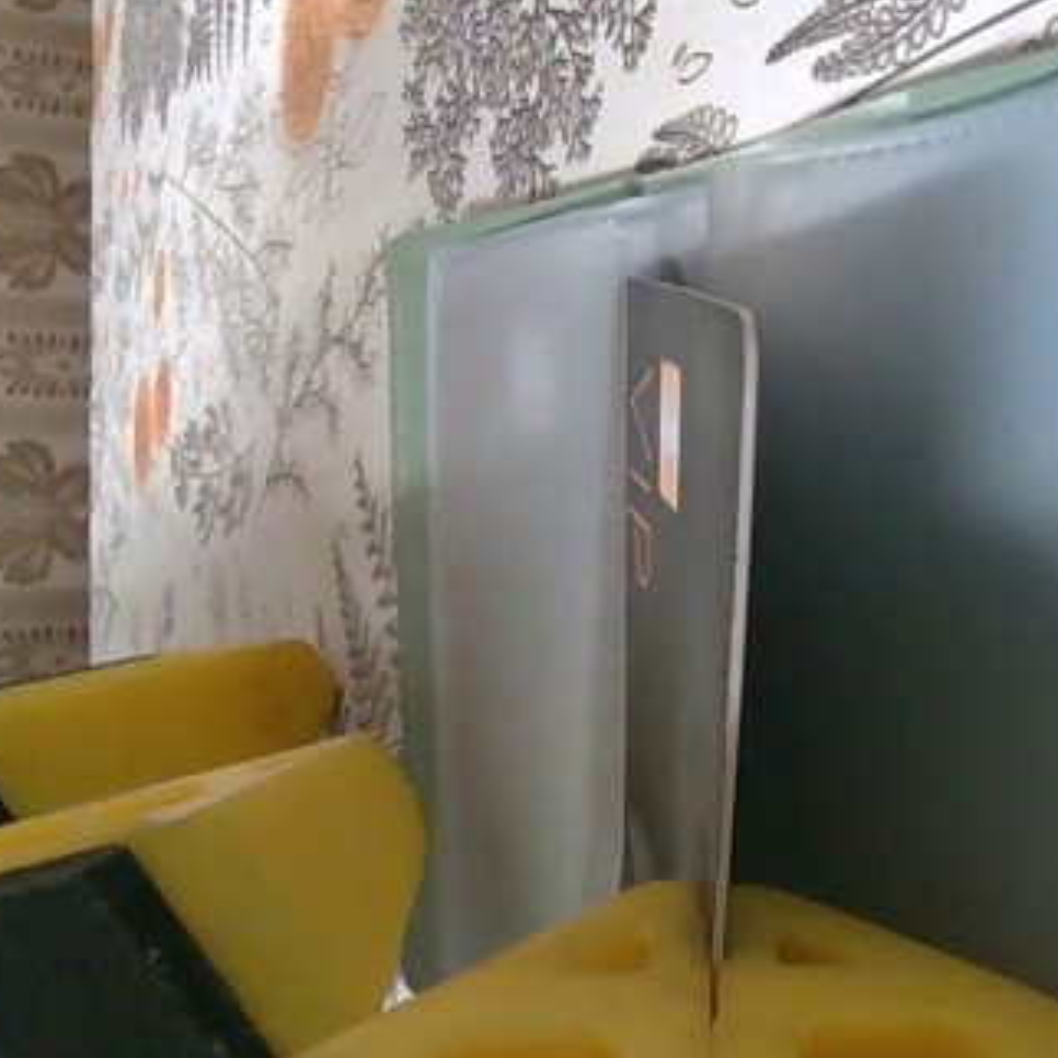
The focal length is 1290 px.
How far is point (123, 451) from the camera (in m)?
0.471
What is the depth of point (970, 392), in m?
0.087
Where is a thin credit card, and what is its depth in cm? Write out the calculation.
Pixel: (691, 379)
Opposite edges: (691, 290), (691, 878)
Size in the image = 878 - 290 = 588 px
True size: about 4.2 cm
Distance = focal length * true size / size in the image = 1290 * 4.2 / 588 = 9.2 cm
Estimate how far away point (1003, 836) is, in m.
0.085
